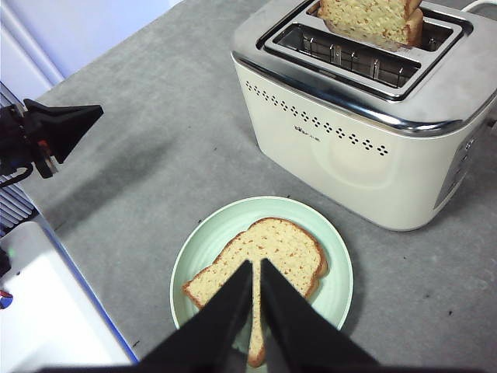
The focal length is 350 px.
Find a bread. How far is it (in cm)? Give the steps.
Position in the image: (394, 19)
Opposite edges: (331, 23), (422, 23)
Size in pixels = 422 − 331 = 91 px
Real size ≈ 8.6 cm
Distance = focal length × real size ÷ size in pixels = 350 × 8.6 ÷ 91 = 33.1 cm
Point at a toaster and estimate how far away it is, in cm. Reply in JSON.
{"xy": [375, 123], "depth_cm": 27.7}
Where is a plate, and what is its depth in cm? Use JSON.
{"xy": [234, 217], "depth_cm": 44.3}
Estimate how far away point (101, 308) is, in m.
0.550
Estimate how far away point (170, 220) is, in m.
0.480
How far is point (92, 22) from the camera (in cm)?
114.6
